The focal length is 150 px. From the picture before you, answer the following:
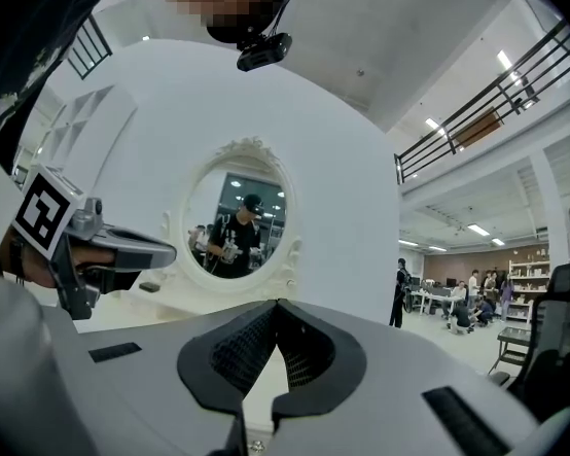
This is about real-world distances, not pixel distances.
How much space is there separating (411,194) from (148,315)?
3544 millimetres

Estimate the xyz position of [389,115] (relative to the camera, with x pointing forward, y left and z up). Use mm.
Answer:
(3174, -2825, 2949)

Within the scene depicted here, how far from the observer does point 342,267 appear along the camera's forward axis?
2.225 ft

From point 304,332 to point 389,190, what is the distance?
0.99m

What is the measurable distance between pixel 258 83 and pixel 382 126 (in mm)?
4455

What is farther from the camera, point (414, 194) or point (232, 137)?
point (414, 194)

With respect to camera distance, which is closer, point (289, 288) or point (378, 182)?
point (289, 288)

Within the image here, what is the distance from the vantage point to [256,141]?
64.3 centimetres

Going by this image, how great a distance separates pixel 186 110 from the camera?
660 millimetres

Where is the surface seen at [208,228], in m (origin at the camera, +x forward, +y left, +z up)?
(0.620, 0.328, -0.001)

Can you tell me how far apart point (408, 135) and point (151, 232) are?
591.6 cm

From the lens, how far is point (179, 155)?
61.7cm

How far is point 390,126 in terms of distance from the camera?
3342mm

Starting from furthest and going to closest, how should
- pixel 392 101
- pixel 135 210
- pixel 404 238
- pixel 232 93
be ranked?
pixel 404 238
pixel 392 101
pixel 232 93
pixel 135 210

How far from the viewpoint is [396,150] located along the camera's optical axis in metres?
3.72

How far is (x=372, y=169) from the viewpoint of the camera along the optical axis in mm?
814

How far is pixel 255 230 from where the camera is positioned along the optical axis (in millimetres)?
659

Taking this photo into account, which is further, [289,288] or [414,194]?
[414,194]

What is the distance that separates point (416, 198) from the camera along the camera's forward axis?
229.7cm

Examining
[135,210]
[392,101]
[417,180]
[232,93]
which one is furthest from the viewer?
[392,101]

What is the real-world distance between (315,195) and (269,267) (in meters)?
0.38

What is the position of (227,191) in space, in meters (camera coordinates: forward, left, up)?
(0.659, 0.256, 0.162)

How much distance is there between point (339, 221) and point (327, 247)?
13.5 cm
